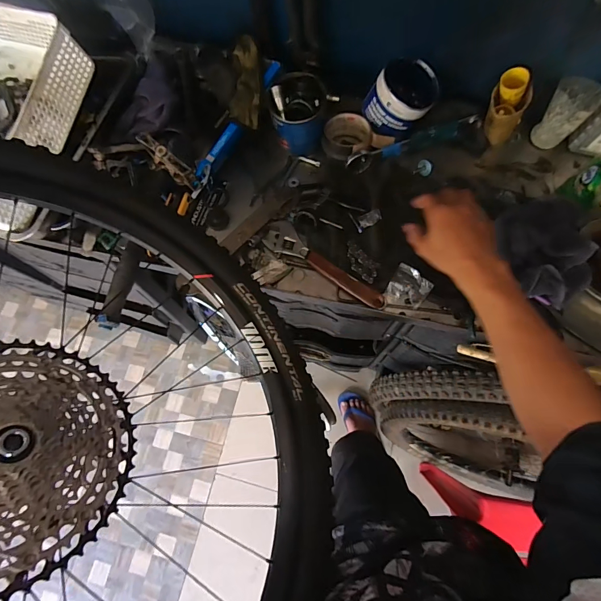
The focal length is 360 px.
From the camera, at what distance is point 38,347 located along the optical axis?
1.143ft

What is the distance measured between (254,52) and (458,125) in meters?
0.378

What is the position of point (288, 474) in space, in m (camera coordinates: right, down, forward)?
(-0.016, 0.227, 0.474)

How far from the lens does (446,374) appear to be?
2.576 feet

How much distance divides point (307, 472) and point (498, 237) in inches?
17.67

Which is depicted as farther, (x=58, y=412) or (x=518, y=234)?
(x=518, y=234)

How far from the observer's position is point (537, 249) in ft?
1.819

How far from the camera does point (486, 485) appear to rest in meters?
1.175

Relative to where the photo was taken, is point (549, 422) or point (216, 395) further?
point (216, 395)

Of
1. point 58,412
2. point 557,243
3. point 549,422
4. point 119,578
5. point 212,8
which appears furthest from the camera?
point 119,578

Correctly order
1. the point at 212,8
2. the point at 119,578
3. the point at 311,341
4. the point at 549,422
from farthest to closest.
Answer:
the point at 119,578 > the point at 311,341 > the point at 212,8 > the point at 549,422

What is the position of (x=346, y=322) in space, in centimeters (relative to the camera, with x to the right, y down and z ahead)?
(9.0, 4.3, 71.5)

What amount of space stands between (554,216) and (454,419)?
0.442m

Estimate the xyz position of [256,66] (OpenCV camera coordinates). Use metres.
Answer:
(-0.075, -0.400, 0.621)

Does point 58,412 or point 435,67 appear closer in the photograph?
point 58,412

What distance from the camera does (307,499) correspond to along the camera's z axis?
18.11 inches

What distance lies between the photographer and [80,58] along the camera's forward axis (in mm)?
565

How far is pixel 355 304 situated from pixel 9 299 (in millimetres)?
1606

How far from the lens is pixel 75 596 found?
1242 millimetres

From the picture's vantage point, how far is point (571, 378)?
1.214 ft

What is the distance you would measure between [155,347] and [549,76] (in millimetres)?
1371

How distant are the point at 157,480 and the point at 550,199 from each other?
140.7cm

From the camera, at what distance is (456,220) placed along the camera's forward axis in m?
0.461
